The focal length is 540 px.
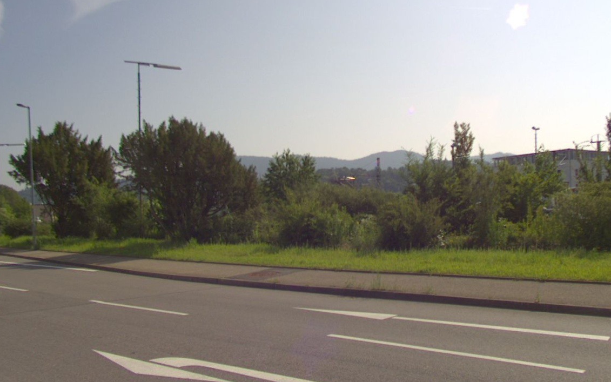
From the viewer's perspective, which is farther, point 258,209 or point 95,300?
point 258,209

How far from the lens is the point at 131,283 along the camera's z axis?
1457 centimetres

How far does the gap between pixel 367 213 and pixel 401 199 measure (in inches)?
68.9

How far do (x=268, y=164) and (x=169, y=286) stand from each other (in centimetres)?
3758

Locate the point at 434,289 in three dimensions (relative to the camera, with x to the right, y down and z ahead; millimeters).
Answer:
(2455, 1836, 10099)

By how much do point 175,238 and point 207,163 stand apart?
13.0ft

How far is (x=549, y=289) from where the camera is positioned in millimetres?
9523

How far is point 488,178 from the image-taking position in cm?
1691

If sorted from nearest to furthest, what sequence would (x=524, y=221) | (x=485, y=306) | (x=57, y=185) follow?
(x=485, y=306), (x=524, y=221), (x=57, y=185)

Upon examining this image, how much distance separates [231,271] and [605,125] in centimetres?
1357

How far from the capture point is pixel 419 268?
12.6m

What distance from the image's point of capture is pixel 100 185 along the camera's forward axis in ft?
118

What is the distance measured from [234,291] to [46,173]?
27.5m

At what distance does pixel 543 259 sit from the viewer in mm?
12438

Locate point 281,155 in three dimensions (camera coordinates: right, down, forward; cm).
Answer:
(-223, -319, 5148)

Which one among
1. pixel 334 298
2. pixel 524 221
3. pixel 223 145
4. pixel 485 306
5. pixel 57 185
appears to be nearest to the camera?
pixel 485 306

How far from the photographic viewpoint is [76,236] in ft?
117

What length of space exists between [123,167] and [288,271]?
1428cm

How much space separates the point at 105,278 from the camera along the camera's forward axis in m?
16.6

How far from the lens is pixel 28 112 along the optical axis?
3147 cm

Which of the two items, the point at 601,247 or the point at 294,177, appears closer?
the point at 601,247

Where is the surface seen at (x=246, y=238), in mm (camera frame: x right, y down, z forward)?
(-2527, 2010, 23356)

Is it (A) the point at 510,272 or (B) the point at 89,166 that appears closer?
(A) the point at 510,272
